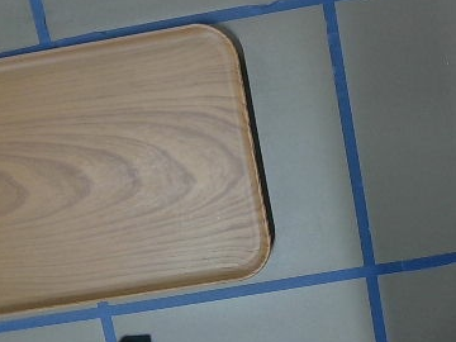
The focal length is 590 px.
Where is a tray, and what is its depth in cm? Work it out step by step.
Position in the image: (82, 172)
Opposite edges: (57, 50), (100, 298)
Span in pixels = √((100 − 57)² + (298 − 50)²) = 252 px
Real span ≈ 22.2 cm
Distance = focal length × real span / span in pixels = 590 × 22.2 / 252 = 52.0 cm
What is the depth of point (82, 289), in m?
0.52
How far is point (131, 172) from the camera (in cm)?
50.8
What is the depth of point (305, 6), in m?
0.49
